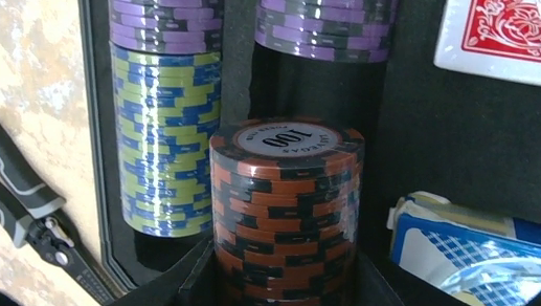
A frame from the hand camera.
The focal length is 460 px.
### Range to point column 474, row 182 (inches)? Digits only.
5.0

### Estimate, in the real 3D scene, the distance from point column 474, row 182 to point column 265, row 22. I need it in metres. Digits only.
0.075

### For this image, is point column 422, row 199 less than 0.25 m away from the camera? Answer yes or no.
yes

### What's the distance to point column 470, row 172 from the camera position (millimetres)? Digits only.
127

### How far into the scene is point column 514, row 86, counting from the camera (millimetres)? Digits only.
114

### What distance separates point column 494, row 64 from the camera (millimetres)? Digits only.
109

